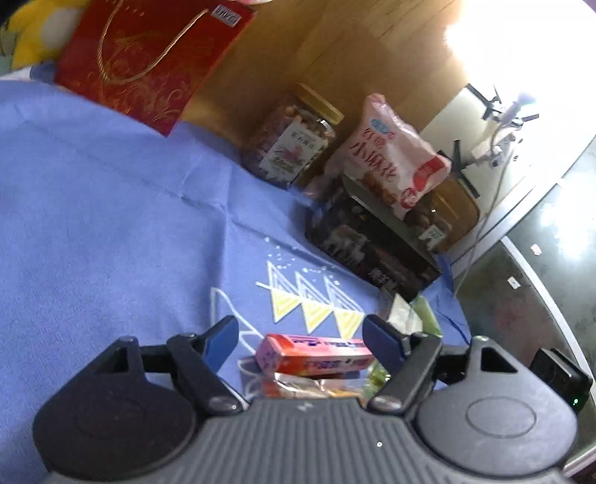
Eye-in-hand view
1. i need the depth for point (x=534, y=271)
[A] 575 mm [B] 1208 mm
A
2. i need the depth for the pink pastry bag at (x=391, y=156)
[A] 1002 mm [B] 2147 mm [C] 468 mm
C
3. i need the depth for the nut jar at (x=291, y=141)
[A] 388 mm [B] 179 mm [C] 839 mm [D] 1818 mm
A
4. i need the depth for the red gift bag at (x=148, y=60)
[A] 341 mm [B] 230 mm
B
5. i need the depth for the dark open tin at (x=368, y=245)
[A] 215 mm [B] 372 mm
B
6. i need the depth for the pink snack box at (x=317, y=358)
[A] 191 mm [B] 352 mm [C] 57 mm [D] 104 mm
A
7. Based on this photo, what's the distance between the dark open tin at (x=368, y=245) and the pink snack box at (x=317, y=358)?
[A] 59 mm [B] 31 mm [C] 113 mm [D] 216 mm
D
